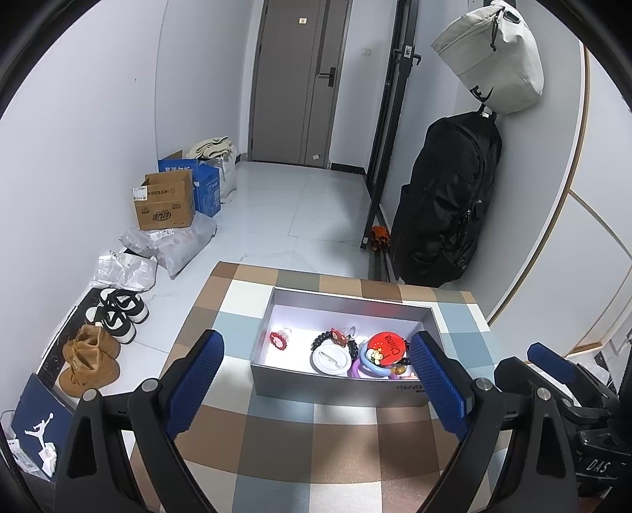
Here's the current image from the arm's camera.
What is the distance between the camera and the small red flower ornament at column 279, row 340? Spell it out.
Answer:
Twenty-seven centimetres.
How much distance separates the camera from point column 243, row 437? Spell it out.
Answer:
Eighteen centimetres.
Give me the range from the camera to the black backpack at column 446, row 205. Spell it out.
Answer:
Forty-five centimetres.
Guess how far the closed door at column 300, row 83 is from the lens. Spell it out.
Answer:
One hundred eighty-three centimetres.
